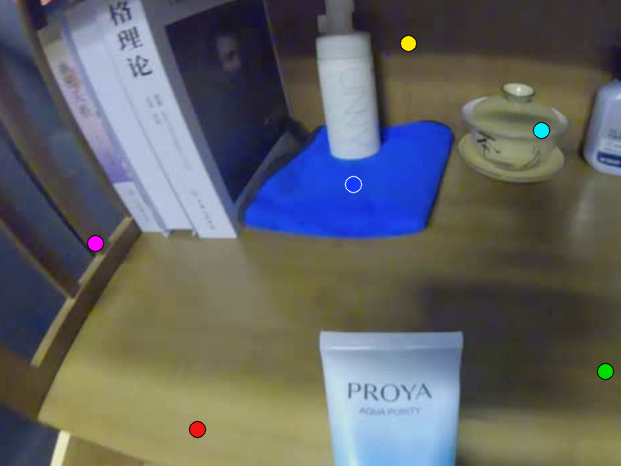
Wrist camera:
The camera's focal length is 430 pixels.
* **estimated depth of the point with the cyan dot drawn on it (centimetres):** 28.1
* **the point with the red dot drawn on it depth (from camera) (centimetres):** 21.2
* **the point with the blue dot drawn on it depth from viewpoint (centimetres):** 33.2
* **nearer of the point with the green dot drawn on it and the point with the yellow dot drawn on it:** point with the green dot drawn on it
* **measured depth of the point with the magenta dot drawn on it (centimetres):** 32.5
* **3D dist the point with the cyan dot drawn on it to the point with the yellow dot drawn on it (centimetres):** 14.1
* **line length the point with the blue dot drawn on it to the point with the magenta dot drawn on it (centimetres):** 21.5
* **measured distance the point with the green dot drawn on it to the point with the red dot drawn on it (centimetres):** 23.3
